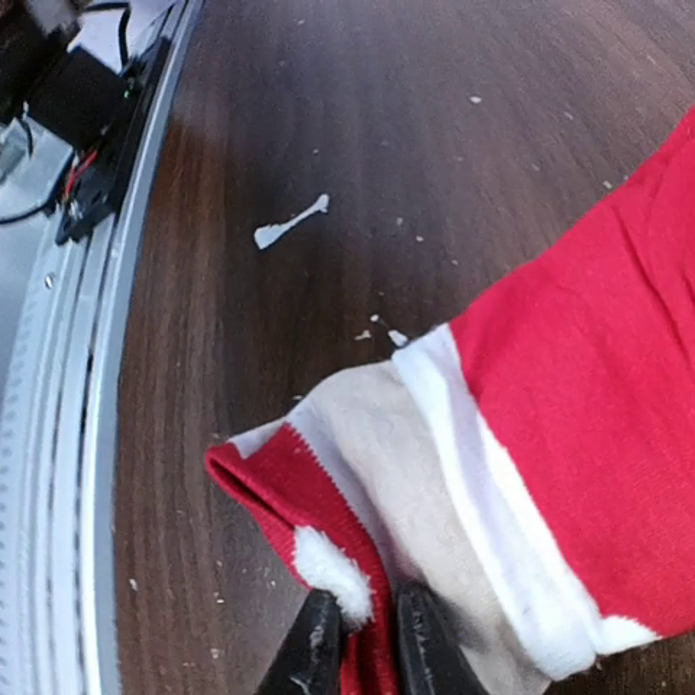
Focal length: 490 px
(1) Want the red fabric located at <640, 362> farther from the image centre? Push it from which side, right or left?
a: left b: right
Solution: a
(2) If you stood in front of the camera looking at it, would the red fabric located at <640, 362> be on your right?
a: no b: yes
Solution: a
